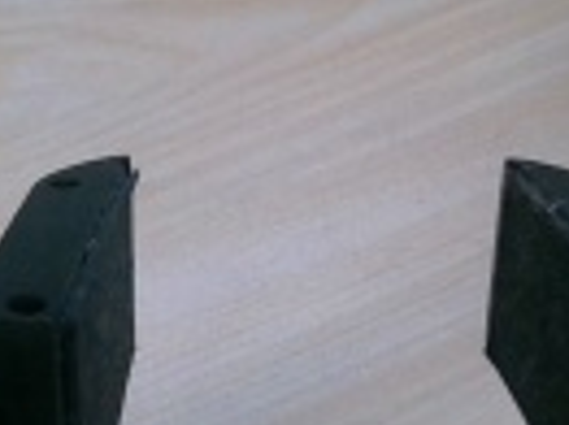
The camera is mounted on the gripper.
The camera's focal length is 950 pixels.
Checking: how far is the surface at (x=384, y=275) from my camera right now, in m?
0.214 meters
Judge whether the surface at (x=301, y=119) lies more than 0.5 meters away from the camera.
No
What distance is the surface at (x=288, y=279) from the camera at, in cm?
20.9 centimeters
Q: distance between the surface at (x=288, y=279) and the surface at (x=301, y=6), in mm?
92 millimeters
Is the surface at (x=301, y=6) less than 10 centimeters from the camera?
No
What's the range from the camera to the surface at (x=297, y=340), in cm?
20.0 centimeters
